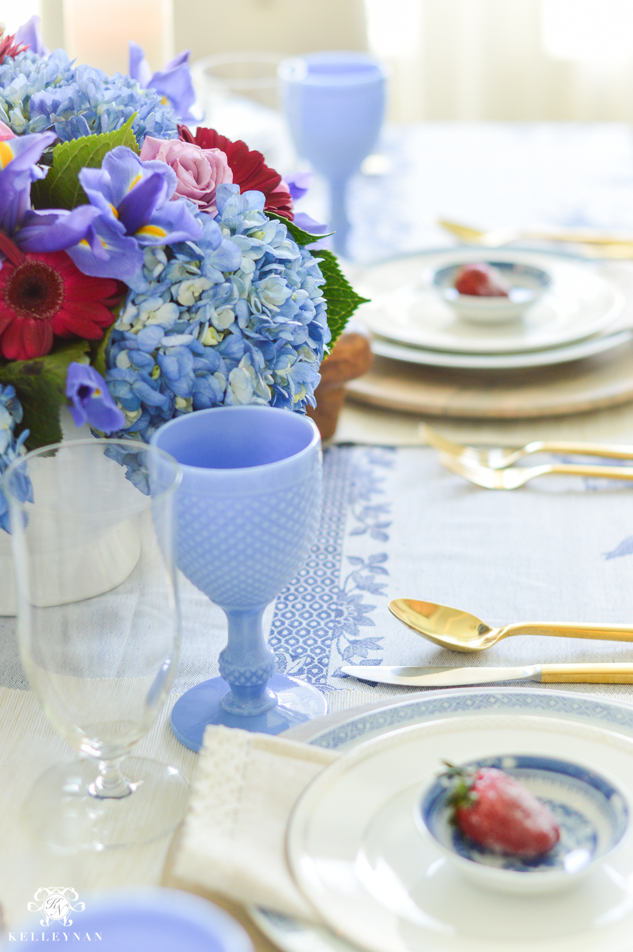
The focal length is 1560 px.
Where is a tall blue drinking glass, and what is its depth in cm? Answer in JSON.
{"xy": [244, 552], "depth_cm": 75.3}
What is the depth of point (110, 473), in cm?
76.3
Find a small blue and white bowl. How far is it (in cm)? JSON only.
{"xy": [570, 807], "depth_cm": 69.4}
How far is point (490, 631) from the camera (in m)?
0.892
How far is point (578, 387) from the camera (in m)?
1.231
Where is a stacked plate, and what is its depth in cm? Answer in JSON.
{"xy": [491, 345], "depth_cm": 124.5}
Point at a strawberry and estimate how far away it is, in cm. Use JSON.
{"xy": [501, 812], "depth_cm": 67.2}
